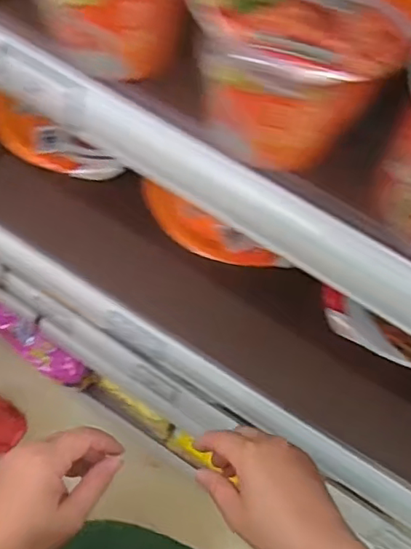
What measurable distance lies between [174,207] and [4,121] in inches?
7.82

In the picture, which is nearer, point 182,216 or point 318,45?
point 318,45

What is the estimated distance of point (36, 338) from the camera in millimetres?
1104

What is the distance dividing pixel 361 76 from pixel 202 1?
76 mm

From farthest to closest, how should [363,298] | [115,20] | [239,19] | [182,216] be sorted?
[182,216]
[363,298]
[115,20]
[239,19]

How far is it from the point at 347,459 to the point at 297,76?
16.90 inches

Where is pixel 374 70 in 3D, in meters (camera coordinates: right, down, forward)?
(0.072, -0.087, 0.242)

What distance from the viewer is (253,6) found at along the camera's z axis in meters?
0.244

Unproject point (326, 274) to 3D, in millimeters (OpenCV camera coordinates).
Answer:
(80, 0, 369)

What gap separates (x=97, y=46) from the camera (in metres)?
0.315

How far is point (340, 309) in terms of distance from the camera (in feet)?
1.692

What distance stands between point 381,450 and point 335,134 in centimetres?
55.0

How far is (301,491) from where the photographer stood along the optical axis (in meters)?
0.374

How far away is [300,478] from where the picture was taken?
1.254 ft

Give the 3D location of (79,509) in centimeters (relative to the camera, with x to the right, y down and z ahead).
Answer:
(-8.9, 16.5, 38.0)

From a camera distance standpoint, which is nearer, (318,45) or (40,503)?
(318,45)

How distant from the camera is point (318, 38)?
9.58 inches

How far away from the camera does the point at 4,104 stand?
56.1 cm

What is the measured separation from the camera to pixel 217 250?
0.528 meters

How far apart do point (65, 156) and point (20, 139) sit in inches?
1.92

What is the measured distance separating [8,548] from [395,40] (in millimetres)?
370

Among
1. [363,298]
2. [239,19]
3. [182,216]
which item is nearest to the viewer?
[239,19]
